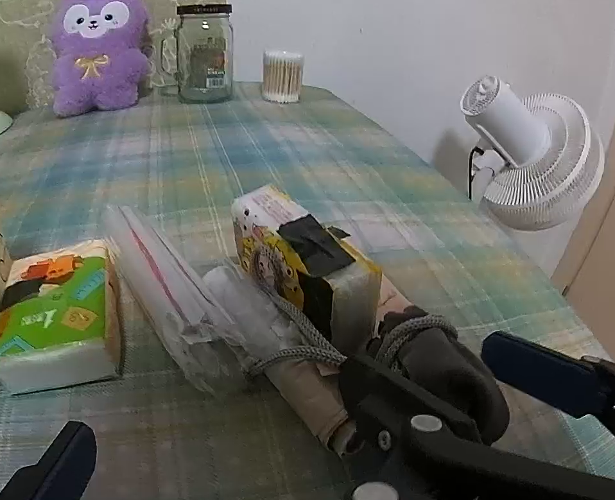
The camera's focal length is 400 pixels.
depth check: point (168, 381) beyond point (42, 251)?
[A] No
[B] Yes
[A]
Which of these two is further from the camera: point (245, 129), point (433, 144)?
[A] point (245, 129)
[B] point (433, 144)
[B]
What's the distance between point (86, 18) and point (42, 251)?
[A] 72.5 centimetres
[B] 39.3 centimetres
[B]
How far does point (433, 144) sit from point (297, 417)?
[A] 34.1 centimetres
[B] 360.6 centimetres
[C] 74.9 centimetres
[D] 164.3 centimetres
[C]
